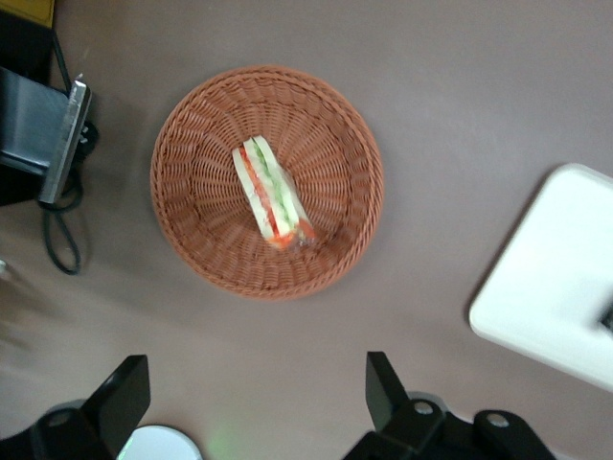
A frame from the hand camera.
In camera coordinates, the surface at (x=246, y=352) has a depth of 0.591 m.
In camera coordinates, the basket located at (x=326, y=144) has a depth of 0.491 m.
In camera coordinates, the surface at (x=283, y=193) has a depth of 0.429 m.
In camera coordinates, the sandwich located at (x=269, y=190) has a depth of 0.430 m.
